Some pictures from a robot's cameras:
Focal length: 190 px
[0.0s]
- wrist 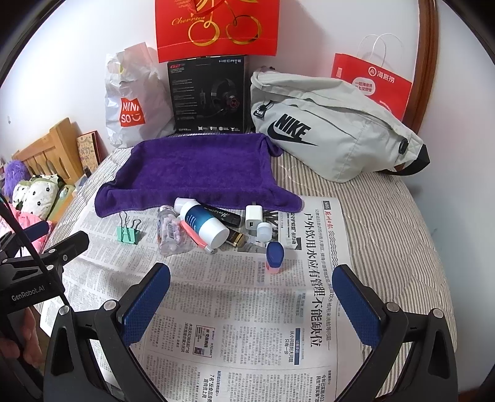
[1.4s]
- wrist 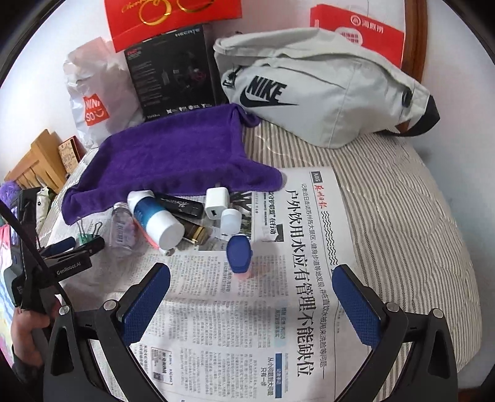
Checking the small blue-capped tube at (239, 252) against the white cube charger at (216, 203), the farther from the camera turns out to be the white cube charger.
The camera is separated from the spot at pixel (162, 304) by 15.8 centimetres.
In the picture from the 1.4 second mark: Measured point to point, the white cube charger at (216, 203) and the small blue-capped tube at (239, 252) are 7.1 centimetres apart.
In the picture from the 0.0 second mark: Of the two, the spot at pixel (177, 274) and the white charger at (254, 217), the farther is the white charger at (254, 217).
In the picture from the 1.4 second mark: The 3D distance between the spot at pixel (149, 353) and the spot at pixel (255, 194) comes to 22.5 centimetres.
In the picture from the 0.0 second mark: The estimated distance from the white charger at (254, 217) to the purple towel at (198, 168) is 19.2 centimetres.
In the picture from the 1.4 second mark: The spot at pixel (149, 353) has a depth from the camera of 12.8 centimetres.
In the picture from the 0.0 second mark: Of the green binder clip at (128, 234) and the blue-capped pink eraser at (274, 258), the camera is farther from the green binder clip.
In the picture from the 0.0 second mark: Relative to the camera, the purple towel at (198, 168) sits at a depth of 39.6 centimetres.
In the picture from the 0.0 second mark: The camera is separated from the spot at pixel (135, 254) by 25.6 centimetres.
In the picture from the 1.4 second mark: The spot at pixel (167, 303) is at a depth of 15.7 centimetres.
